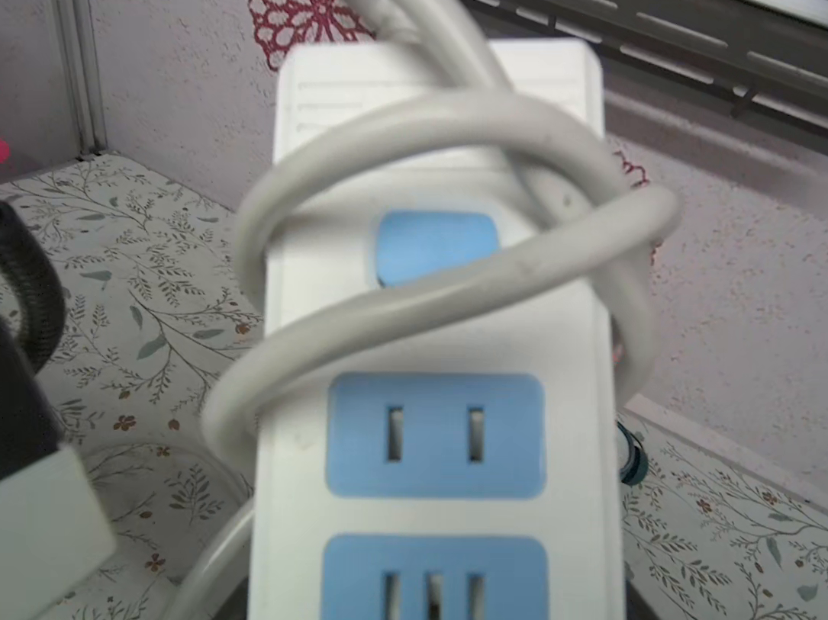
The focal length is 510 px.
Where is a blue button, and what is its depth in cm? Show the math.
Position in the image: (423, 239)
Endpoints: (375, 254), (491, 219)
Size in pixels = √((491 − 375)² + (254 − 219)²) = 121 px
Real size ≈ 1.9 cm
Depth = focal length × real size ÷ size in pixels = 510 × 1.9 ÷ 121 = 8.0 cm
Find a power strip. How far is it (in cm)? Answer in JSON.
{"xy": [438, 576], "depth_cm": 7.6}
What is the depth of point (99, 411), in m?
0.454
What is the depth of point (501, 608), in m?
0.075
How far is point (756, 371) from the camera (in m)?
0.582
